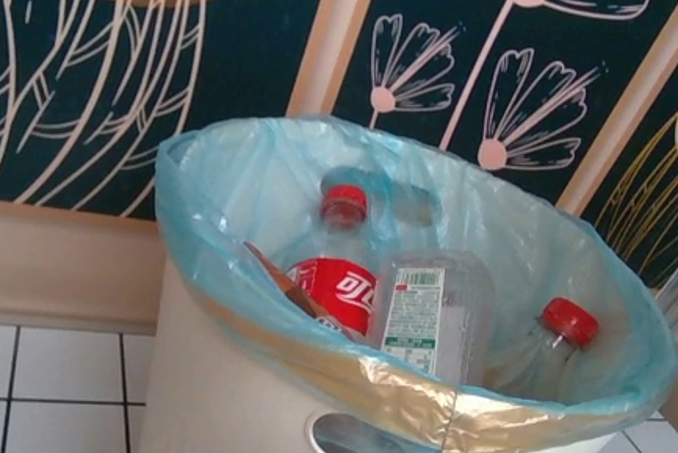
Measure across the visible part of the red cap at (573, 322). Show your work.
Physical size ≈ 2.9 cm
Endpoints: (548, 306), (593, 336)
Size in the image = √((593 - 548)² + (336 - 306)²) = 54 px
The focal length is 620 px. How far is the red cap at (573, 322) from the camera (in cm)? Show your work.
Depth = focal length · physical size / size in the image = 620 · 2.9 / 54 = 33.3 cm
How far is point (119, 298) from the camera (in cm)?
66.8
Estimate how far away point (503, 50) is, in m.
0.584
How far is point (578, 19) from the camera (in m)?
0.581
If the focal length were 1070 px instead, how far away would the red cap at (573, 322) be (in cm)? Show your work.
Depth = focal length · physical size / size in the image = 1070 · 2.9 / 54 = 57.5 cm
